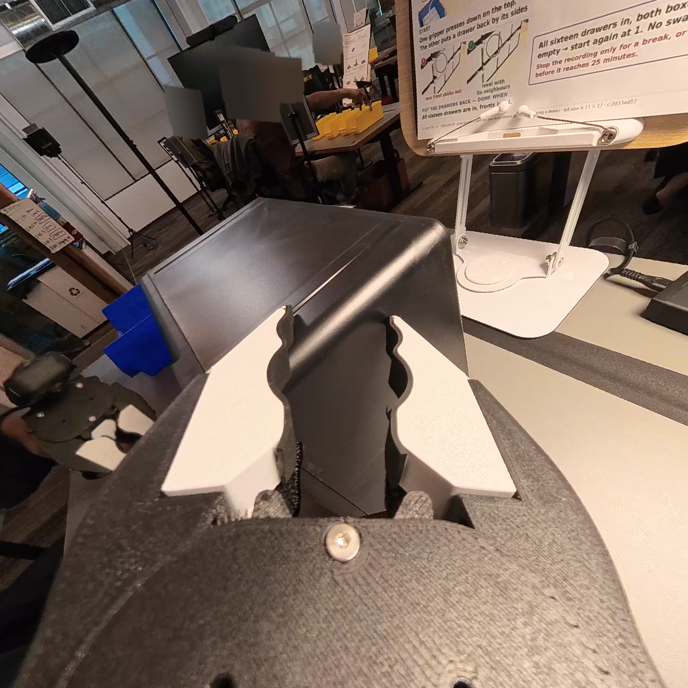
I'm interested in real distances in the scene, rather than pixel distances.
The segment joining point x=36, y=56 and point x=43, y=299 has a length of 2.1m.
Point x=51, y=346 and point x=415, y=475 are 4.8m apart.
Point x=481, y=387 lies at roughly 0.1m from the camera.
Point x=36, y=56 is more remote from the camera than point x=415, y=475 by 2.1m.
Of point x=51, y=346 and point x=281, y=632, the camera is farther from point x=51, y=346.
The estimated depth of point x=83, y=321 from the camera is 3.3m.
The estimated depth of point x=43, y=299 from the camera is 3.0m.
